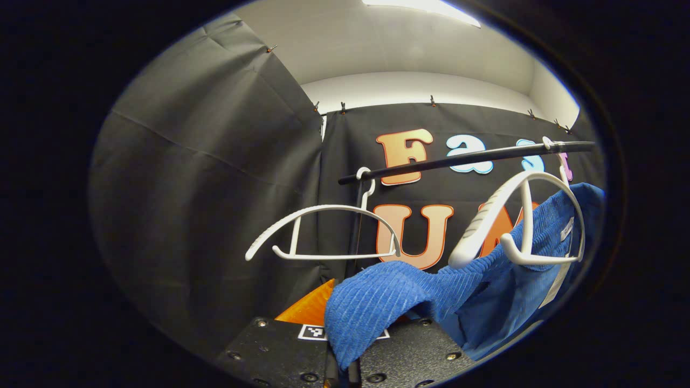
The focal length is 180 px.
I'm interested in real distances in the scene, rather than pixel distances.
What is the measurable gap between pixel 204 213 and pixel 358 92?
1956 millimetres

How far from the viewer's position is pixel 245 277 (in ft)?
1.366

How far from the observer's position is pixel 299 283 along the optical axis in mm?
651

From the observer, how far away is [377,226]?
739 millimetres

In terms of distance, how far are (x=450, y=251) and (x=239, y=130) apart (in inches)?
35.14

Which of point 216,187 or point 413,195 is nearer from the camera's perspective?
point 216,187

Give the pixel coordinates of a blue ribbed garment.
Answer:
(377, 302)

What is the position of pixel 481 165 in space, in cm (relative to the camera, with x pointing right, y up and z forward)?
(61.3, 15.6, 58.0)

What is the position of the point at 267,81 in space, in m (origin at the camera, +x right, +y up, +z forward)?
(-0.314, 0.536, 0.500)

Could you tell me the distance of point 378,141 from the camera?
82.5 centimetres

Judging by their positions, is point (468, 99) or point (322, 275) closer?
point (322, 275)

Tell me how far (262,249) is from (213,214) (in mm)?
225

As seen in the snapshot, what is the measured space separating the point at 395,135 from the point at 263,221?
2.433 ft

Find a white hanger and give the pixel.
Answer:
[518, 221]

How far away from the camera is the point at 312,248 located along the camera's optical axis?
30.42 inches

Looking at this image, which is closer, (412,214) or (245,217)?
(245,217)

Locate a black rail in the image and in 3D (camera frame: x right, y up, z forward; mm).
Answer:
(463, 158), at (177, 63, 205)

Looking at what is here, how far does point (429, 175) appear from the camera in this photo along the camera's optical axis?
66.9cm

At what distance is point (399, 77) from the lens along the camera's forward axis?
153.7 cm

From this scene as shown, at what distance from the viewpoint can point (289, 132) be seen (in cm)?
68.5
